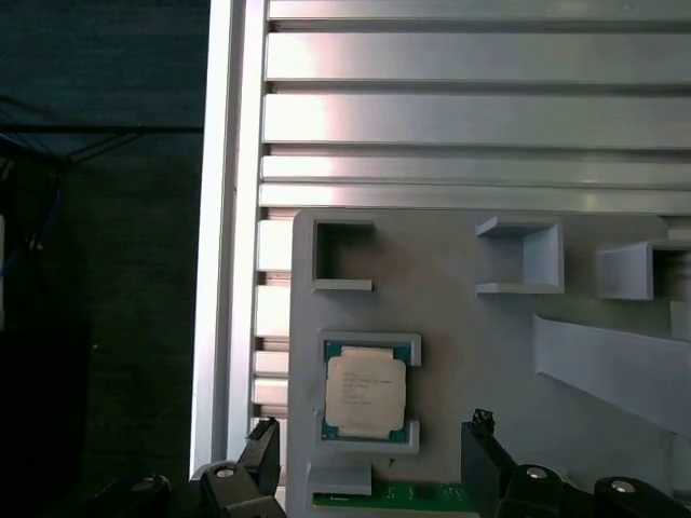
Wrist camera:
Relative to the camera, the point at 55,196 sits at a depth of 108.0 cm.
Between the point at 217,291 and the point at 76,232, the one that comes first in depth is the point at 217,291.
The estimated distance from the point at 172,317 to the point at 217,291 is 93.5 cm.
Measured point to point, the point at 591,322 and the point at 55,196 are 122.9 cm apart.
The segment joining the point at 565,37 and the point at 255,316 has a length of 25.4 cm.
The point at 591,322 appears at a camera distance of 24.4 cm.
